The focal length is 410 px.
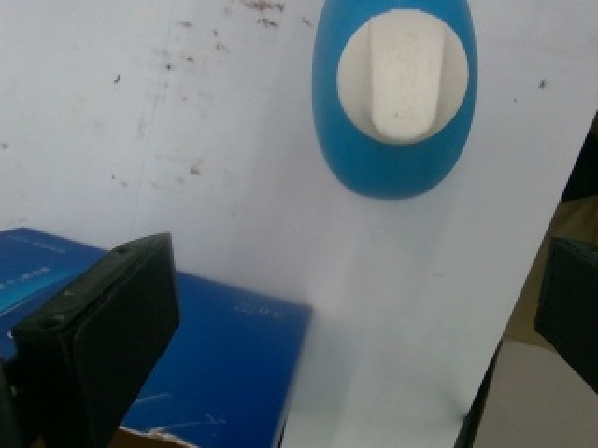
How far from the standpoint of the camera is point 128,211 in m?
0.321

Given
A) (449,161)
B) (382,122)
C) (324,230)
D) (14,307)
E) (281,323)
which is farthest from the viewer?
(324,230)

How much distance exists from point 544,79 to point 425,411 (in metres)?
0.260

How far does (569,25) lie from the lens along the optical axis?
254mm

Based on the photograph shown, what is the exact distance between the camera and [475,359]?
304mm

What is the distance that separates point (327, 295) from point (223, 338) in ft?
0.311

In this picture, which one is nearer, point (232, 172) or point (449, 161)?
point (449, 161)

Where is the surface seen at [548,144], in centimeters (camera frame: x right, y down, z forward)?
(17.1, -5.4, 26.9)

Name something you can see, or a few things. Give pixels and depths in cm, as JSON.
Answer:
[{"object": "box", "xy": [228, 355], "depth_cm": 23.1}]

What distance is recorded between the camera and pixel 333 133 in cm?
12.3

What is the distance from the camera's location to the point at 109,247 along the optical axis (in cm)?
32.9

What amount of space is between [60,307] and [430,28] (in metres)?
0.096

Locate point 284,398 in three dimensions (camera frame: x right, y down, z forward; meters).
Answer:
(-0.007, 0.089, 0.207)

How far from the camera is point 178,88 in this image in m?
0.298

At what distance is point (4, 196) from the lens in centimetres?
33.5

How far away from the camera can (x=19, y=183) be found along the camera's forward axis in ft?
1.085

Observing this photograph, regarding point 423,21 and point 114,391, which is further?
point 423,21

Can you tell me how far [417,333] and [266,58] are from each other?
0.231m
